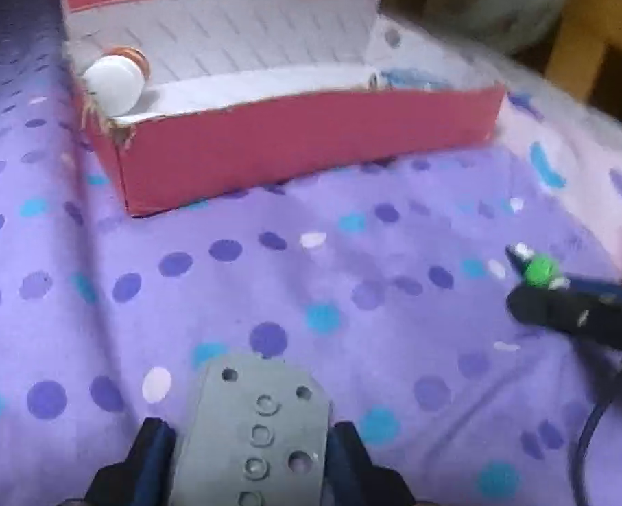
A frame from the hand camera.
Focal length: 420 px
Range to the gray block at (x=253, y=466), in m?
Approximately 0.098 metres.
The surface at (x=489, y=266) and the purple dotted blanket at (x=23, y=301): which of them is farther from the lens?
The surface at (x=489, y=266).
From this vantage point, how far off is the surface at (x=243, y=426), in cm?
Approximately 10.5 centimetres.
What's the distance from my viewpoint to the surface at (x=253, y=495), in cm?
Approximately 9.3 centimetres.
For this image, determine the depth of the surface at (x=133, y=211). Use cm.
Approximately 17.7 centimetres.
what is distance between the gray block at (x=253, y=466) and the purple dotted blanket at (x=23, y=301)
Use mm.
Approximately 92 millimetres.
